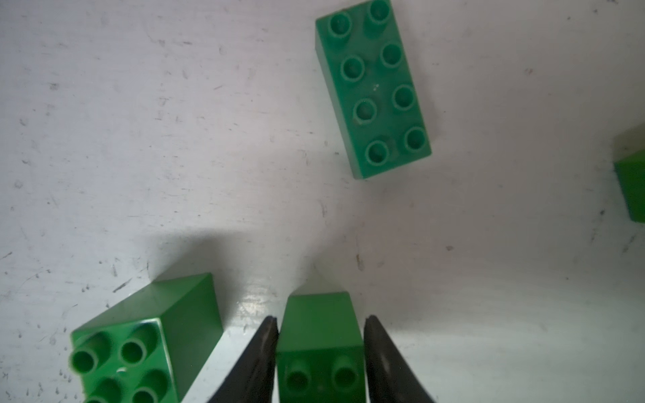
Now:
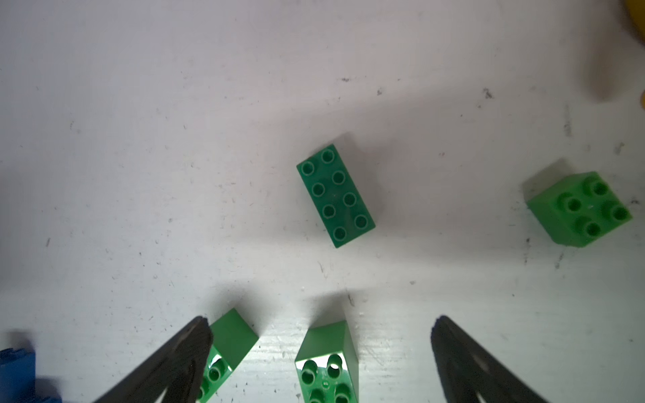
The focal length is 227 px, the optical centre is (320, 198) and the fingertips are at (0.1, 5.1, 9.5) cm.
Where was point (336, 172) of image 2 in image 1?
[388, 43]
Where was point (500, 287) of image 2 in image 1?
[558, 265]
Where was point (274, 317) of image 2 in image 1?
[237, 275]
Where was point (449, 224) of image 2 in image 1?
[516, 174]
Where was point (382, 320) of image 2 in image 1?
[399, 295]
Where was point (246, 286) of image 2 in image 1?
[194, 222]
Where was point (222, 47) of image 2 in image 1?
out of view
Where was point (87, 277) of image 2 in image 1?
out of view
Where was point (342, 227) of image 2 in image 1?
[384, 143]
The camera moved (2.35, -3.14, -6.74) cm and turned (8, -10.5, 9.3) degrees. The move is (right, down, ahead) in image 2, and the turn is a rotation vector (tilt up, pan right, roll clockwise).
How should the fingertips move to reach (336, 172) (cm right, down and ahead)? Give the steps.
Same point in image 1: (388, 43)
Lens distortion: small
With the camera's turn undone = (388, 43) rotated by (-8, 10.5, -9.3) degrees = (404, 66)
Disparity in y = 66 - 172 = -106 px
Pixels from centre = 66 - 198 = -132 px
Depth = (focal length × move down - pixels from centre × move ahead) / disparity = (227 × (-3.14) - (-132) × (-6.74)) / (-106) = (-712.78 - 889.68) / (-106) = -1602.46 / (-106) = 15.1 cm
Right of the camera = (x - centre x) × depth / focal length = (336 - 320) × 15.1 / 227 = 1.1 cm
Down from the camera = (y - centre y) × depth / focal length = (172 - 198) × 15.1 / 227 = -1.7 cm
Offset = (right, down, depth) - fingertips = (1.1, -1.7, 15.1) - (0.1, 5.1, 9.5) = (1.0, -6.8, 5.6) cm
Between the fingers? no
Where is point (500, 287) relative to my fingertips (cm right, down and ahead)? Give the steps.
Same point in image 1: (558, 265)
Lens distortion: small
With the camera's turn undone = (558, 265) rotated by (-8, 10.5, -9.3) degrees = (699, 268)
Disparity in x = 699 - 500 = 199 px
Pixels from centre = 699 - 320 = 379 px
Depth = (focal length × move right - pixels from centre × move ahead) / disparity = (227 × 2.35 - 379 × (-6.74)) / 199 = (533.45 - (-2554.46)) / 199 = 3087.91 / 199 = 15.5 cm
Right of the camera ≈ 12.3 cm
Down from the camera ≈ 5.7 cm
Offset = (right, down, depth) - fingertips = (12.3, 5.7, 15.5) - (0.1, 5.1, 9.5) = (12.2, 0.6, 6.0) cm
Between the fingers? no
